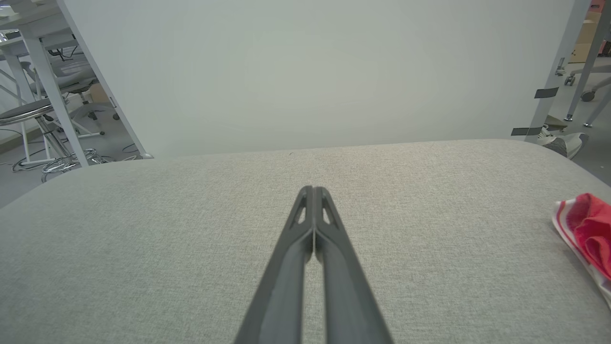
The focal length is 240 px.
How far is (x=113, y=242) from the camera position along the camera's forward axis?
0.960 ft

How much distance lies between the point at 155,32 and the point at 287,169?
0.539 metres

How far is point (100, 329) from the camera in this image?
205 mm

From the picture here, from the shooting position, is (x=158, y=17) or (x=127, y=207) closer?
(x=127, y=207)

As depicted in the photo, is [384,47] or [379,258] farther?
[384,47]

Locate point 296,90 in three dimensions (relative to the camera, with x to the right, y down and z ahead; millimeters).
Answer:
(-21, -210, 598)

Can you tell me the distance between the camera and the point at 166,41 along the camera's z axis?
59.3 cm

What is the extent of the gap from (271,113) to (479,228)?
54.1cm

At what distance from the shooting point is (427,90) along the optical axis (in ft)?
1.758

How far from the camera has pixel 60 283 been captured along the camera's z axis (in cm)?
25.2

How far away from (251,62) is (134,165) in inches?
14.10

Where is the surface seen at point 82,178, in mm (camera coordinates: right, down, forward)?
(-476, 12, 485)

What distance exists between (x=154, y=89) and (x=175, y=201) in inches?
20.21

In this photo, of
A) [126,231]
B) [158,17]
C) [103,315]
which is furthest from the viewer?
[158,17]

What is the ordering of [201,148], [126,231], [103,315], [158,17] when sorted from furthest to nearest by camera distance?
[201,148]
[158,17]
[126,231]
[103,315]

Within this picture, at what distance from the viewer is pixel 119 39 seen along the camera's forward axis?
0.615 meters

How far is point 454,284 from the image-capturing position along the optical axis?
0.650 feet

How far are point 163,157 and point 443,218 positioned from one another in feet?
2.942

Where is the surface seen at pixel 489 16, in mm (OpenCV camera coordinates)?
(356, -303, 433)

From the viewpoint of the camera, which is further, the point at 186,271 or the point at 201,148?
the point at 201,148

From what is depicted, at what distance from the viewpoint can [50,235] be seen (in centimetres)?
32.7

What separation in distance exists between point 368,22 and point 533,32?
1.051 feet

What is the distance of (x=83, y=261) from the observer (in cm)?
27.4
